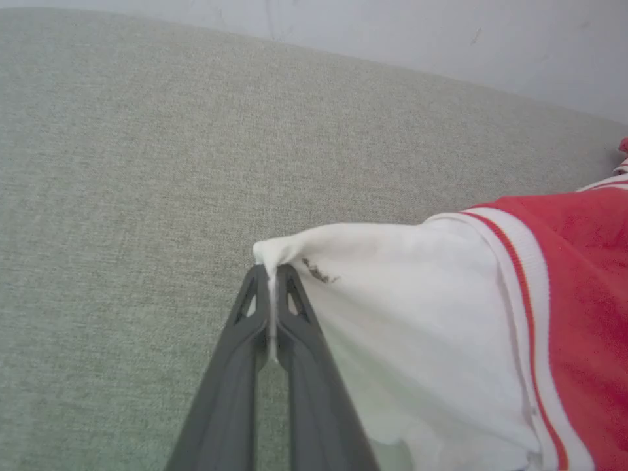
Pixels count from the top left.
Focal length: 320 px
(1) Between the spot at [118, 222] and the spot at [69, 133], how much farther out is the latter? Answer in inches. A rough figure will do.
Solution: Approximately 1 in.
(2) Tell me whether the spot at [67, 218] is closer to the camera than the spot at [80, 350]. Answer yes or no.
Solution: No.
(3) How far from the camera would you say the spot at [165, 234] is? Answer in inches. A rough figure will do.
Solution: Approximately 5 in.
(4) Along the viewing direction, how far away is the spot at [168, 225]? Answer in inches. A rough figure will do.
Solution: Approximately 5 in.
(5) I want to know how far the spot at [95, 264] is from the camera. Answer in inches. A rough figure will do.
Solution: Approximately 5 in.
